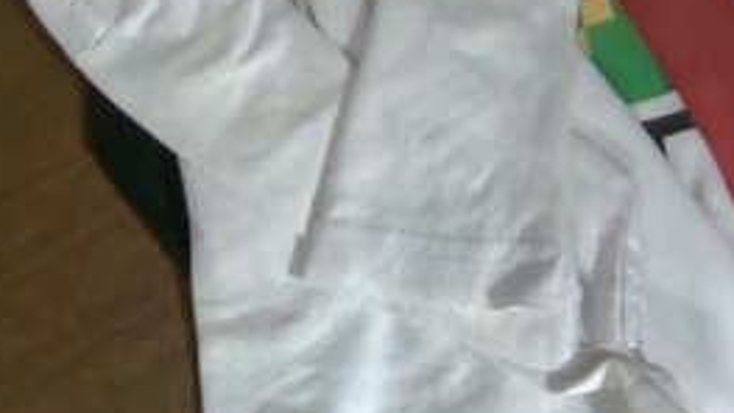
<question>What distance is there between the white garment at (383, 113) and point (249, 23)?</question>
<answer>I get 4.8 cm.</answer>
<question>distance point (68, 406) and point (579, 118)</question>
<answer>Close to 17.8 cm.</answer>
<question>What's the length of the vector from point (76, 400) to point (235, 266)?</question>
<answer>6.6 cm</answer>
